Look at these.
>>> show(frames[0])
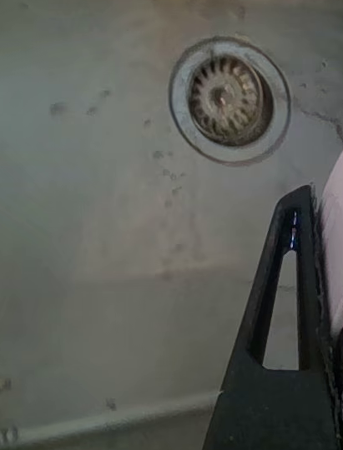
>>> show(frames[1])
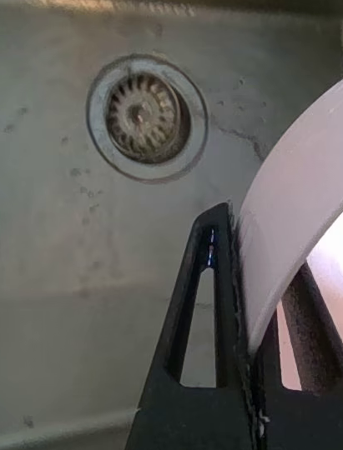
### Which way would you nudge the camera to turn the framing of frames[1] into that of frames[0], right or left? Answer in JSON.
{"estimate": "left"}

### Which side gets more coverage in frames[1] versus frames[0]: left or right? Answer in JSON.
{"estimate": "right"}

